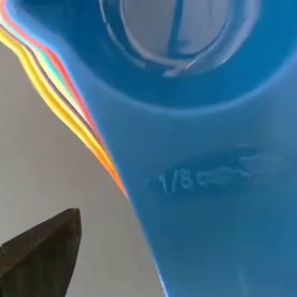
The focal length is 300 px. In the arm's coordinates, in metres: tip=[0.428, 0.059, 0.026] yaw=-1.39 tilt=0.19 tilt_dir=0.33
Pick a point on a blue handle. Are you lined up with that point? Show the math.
Blue handle: pixel (292, 268)
Spot straight below the gripper: (174, 222)
Error right in the picture ≈ 0.030 m
Error up in the picture ≈ -0.003 m
Picture right, in the arm's axes = (cos(yaw), sin(yaw)) = (cos(-1.39), sin(-1.39)) = (0.180, -0.984)
Picture up, in the arm's axes = (-sin(yaw), cos(yaw)) = (0.984, 0.180)
Move = error right × picture right + error up × picture up = 0.030 × (0.180, -0.984) + (-0.003) × (0.984, 0.180) = (0.002, -0.030) m
Goal = tip + move = (0.428, 0.059) + (0.002, -0.030) = (0.430, 0.029) m
Length of the move = √(0.002² + (-0.030)²) = 0.030 m
Lined up (within 0.02 m)? 0.030 ≥ 0.02, so no
